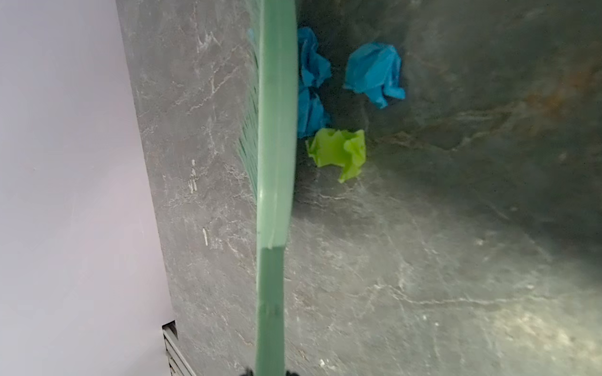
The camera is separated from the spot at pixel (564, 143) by 9.7 centimeters.
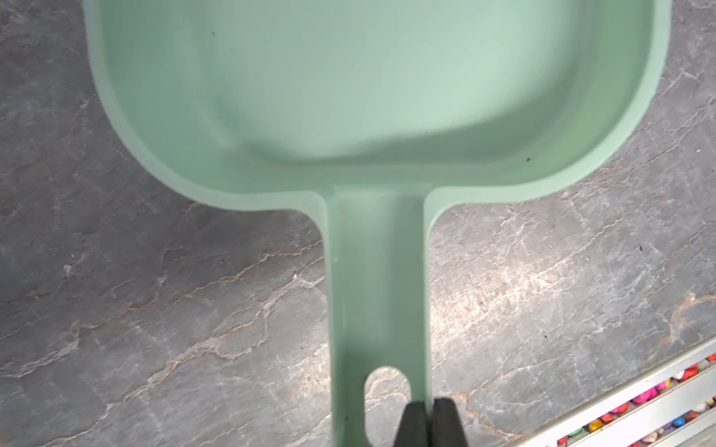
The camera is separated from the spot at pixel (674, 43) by 20.0 centimeters.
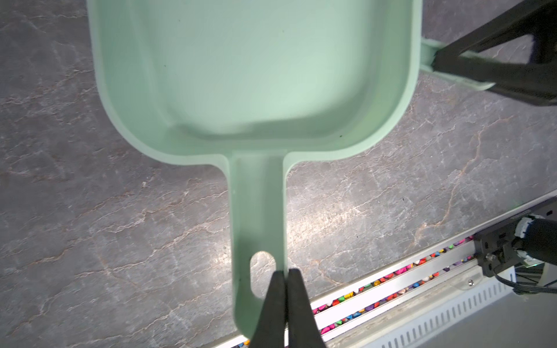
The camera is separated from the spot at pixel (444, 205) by 30.1 centimeters.
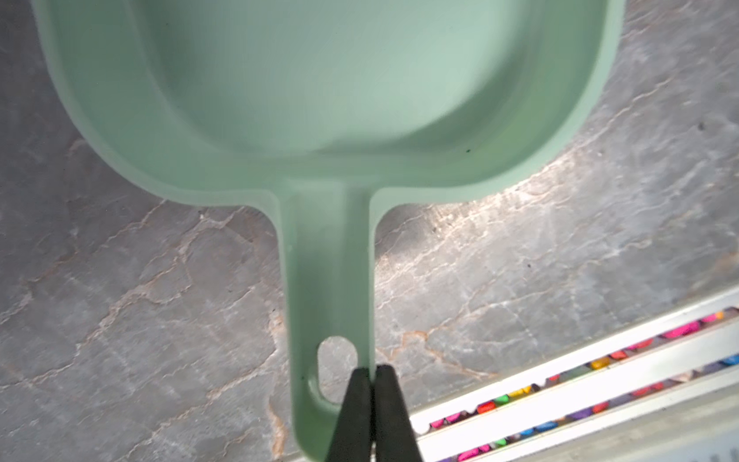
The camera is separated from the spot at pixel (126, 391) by 18.6 centimeters.
